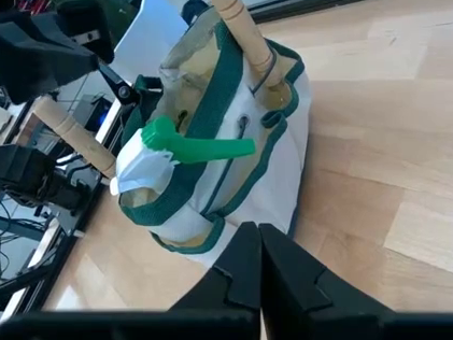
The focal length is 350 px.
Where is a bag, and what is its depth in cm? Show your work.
Pixel: (223, 193)
Edges: (195, 260), (231, 37)
Apparent size = √((231 - 195)² + (260 - 37)²) = 226 px
Actual size ≈ 16.1 cm
Depth = focal length × actual size / apparent size = 350 × 16.1 / 226 = 24.9 cm
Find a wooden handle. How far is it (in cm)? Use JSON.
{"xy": [227, 3], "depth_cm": 22.2}
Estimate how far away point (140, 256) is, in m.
0.47
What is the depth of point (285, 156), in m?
0.26
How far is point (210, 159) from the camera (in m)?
0.22
